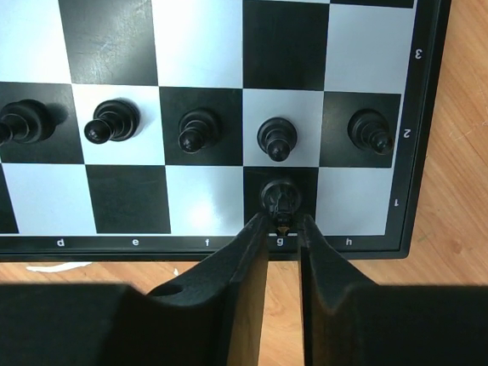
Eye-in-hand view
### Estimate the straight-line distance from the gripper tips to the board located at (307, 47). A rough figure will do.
7 centimetres

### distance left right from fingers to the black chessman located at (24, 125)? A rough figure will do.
left by 9 centimetres

